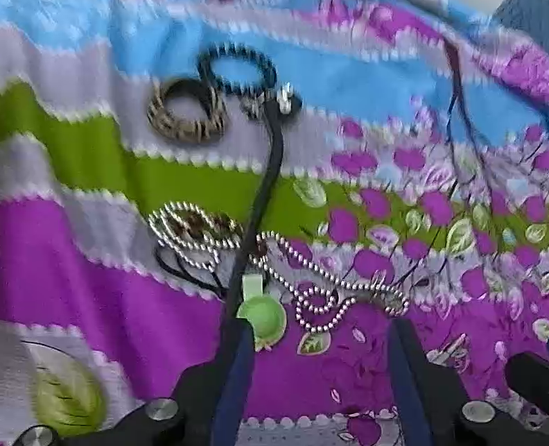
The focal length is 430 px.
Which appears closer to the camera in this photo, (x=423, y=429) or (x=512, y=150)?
(x=423, y=429)

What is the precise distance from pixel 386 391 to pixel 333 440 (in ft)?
0.132

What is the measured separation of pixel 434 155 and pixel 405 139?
2.6cm

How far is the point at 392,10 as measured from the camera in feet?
1.224

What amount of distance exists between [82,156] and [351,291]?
164 millimetres

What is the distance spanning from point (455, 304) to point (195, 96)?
208 mm

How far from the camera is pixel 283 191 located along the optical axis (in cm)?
24.8

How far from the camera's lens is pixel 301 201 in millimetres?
249

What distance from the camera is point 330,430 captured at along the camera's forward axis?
0.615 ft

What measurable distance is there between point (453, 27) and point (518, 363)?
14.63 inches

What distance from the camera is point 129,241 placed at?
0.194 meters

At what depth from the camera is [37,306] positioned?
166 millimetres

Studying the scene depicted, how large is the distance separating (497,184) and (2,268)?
0.345 meters

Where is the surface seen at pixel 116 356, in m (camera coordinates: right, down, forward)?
(-0.066, 0.055, 0.163)

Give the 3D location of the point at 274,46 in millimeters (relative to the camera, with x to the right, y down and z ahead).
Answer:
(-2, -134, 306)

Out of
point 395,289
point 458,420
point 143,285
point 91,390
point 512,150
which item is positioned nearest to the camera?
point 458,420

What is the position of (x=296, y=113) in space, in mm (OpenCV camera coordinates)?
(13, -71, 269)

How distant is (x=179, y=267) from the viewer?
20.2 centimetres

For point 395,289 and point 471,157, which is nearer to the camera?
point 395,289

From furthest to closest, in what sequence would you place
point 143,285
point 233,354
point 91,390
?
point 143,285
point 91,390
point 233,354

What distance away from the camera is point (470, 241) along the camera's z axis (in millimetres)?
258

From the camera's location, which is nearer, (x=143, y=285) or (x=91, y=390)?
(x=91, y=390)

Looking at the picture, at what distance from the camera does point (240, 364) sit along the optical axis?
0.343ft
